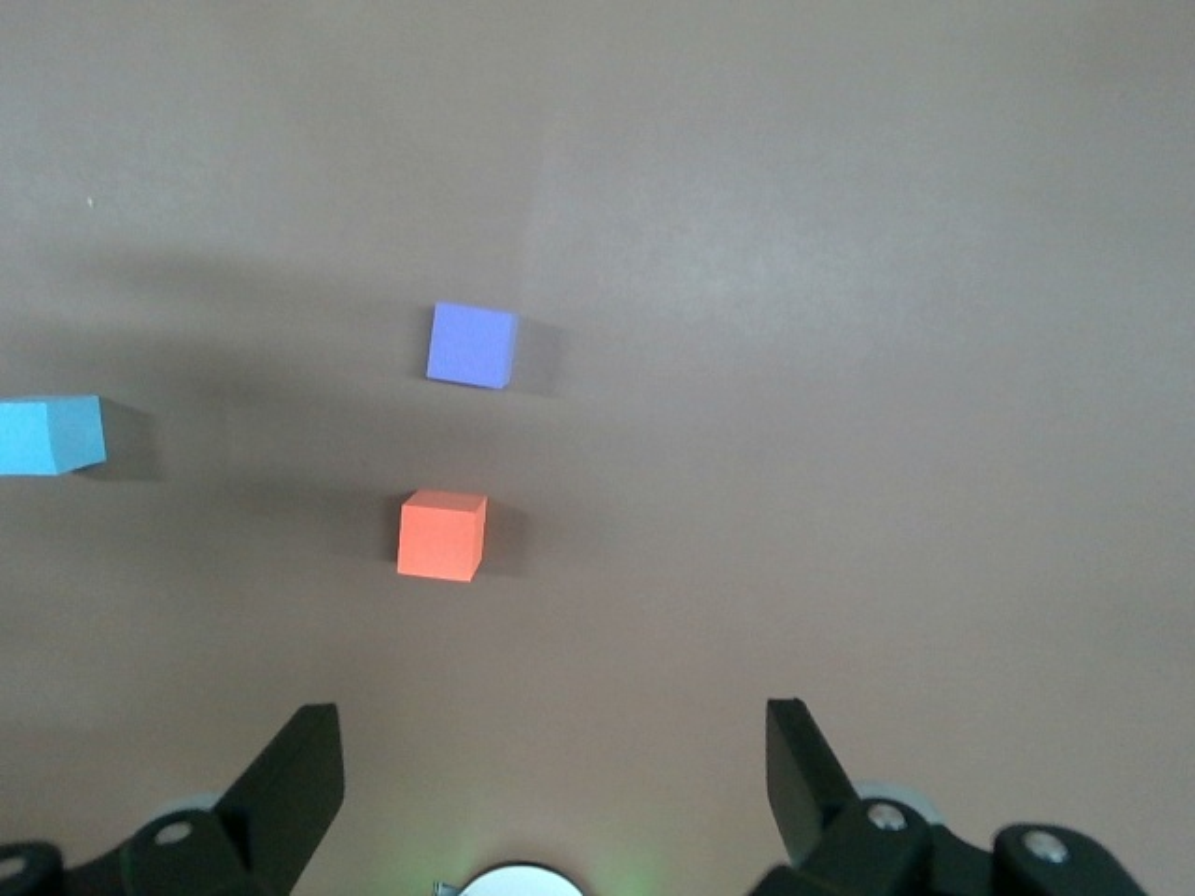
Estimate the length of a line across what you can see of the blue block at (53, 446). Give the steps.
Real size: about 6.1 cm
Edges: (53, 398), (53, 475)
Apparent size = 475 - 398 = 77 px
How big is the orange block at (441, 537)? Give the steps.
Real size: about 7.4 cm
Edges: (437, 576), (446, 491)
Apparent size = sqrt((446 - 437)^2 + (576 - 491)^2) = 85 px
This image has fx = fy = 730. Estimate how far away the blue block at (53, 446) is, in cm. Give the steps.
Distance = focal length * real size / apparent size = 730 * 6.1 / 77 = 57.8 cm
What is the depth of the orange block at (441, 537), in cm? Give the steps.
Distance = focal length * real size / apparent size = 730 * 7.4 / 85 = 63.6 cm
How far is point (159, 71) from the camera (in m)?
0.591
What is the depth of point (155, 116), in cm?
59.8
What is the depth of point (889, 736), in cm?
69.3
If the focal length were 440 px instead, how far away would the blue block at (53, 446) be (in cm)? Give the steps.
Distance = focal length * real size / apparent size = 440 * 6.1 / 77 = 34.9 cm
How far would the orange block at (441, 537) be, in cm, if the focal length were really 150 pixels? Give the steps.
Distance = focal length * real size / apparent size = 150 * 7.4 / 85 = 13.1 cm
